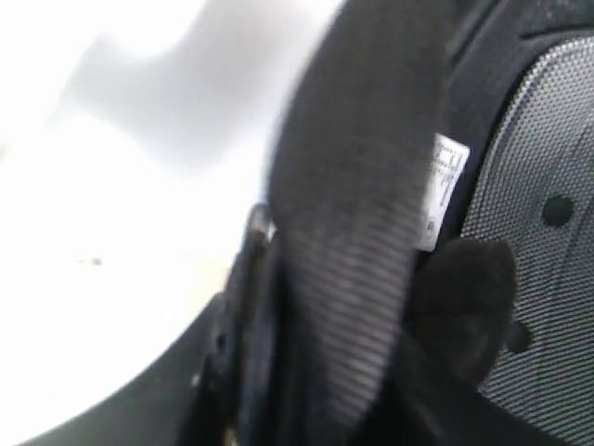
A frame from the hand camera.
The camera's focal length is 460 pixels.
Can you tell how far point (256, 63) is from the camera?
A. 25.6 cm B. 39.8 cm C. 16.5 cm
A
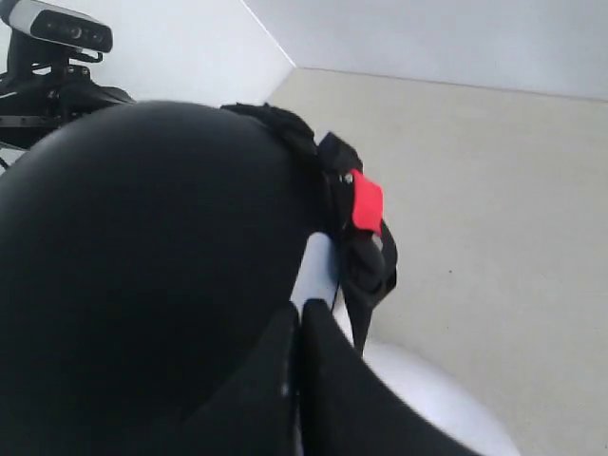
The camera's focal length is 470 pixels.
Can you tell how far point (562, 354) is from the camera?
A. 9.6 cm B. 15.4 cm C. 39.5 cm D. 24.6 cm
C
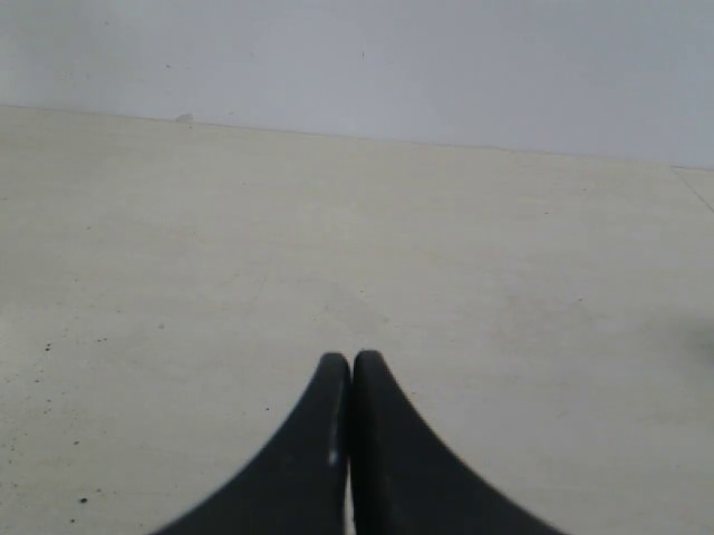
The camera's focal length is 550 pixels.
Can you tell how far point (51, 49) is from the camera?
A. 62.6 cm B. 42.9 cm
A
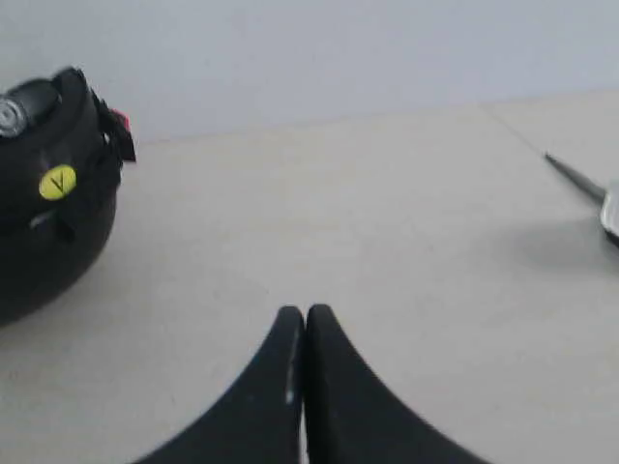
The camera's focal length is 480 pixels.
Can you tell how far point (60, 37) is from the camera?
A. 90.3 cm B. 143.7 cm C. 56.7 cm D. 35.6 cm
C
